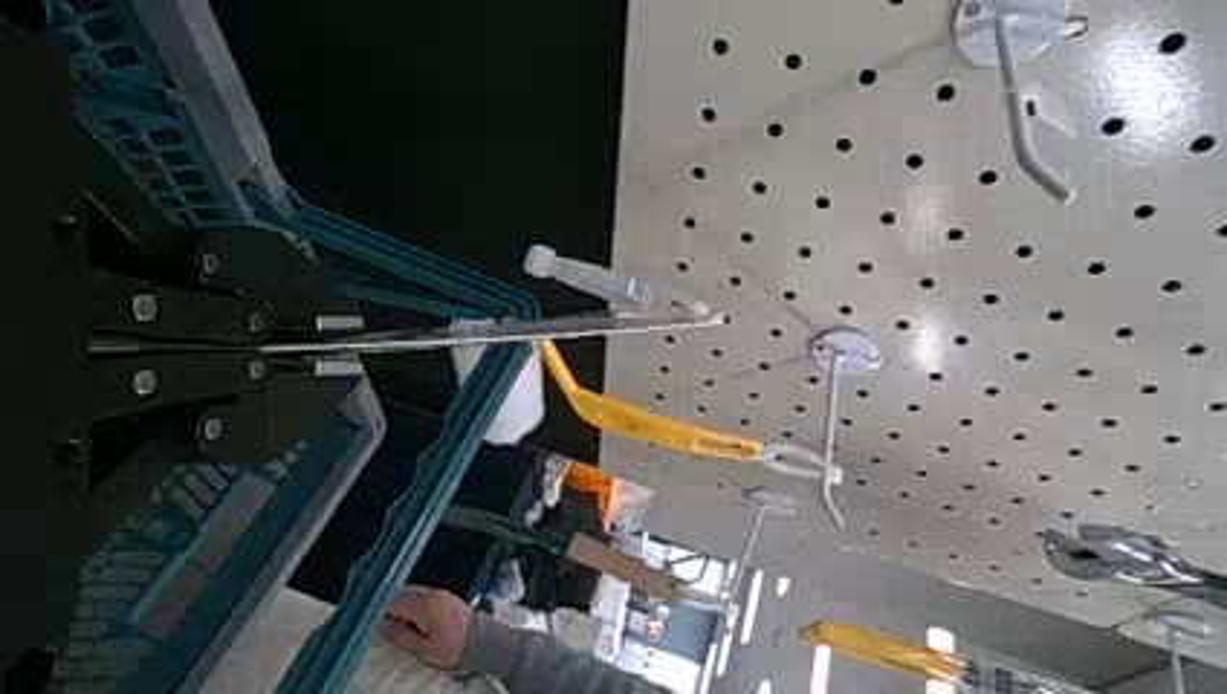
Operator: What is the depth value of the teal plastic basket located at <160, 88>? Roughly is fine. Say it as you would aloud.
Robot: nine inches
